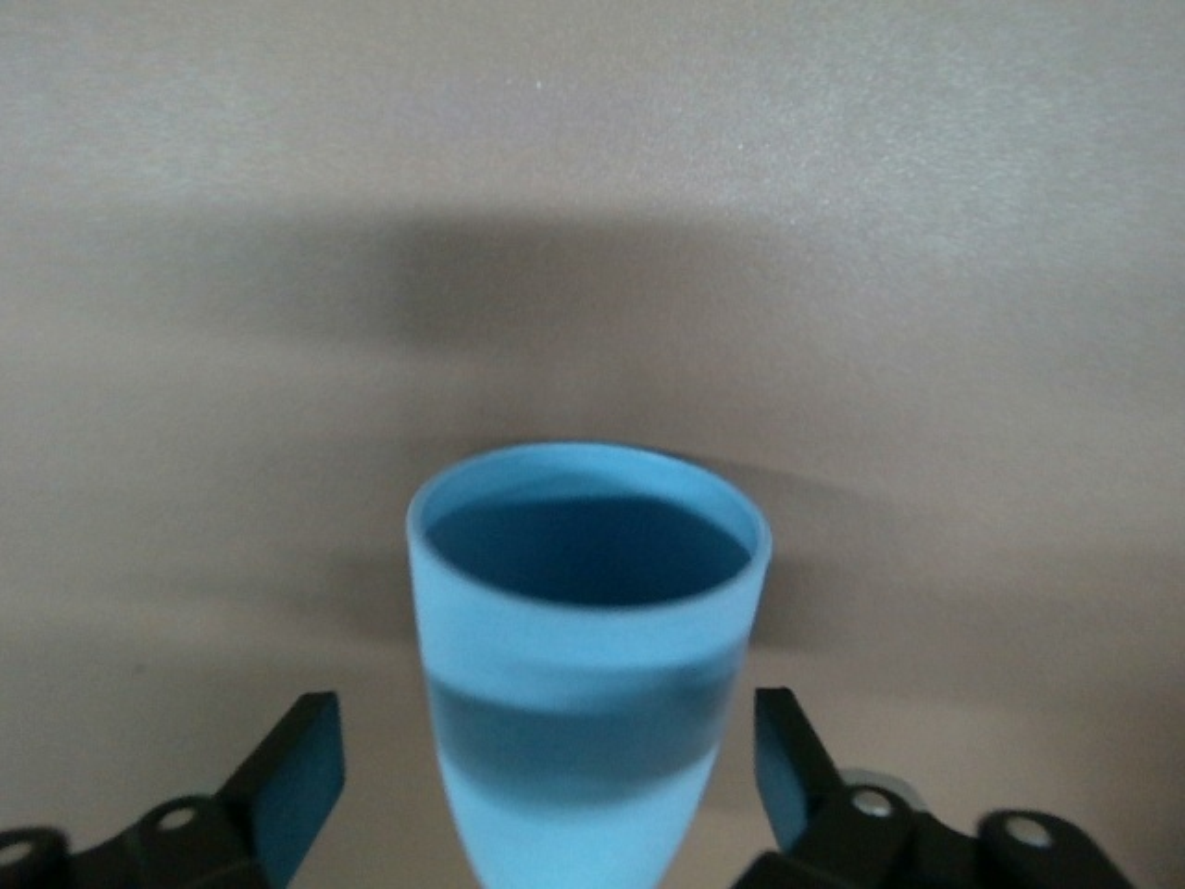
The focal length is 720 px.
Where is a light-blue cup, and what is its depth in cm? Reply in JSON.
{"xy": [586, 575], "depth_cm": 19.5}
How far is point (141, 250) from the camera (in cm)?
19.2
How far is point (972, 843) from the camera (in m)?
0.102
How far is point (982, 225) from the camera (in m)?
0.163
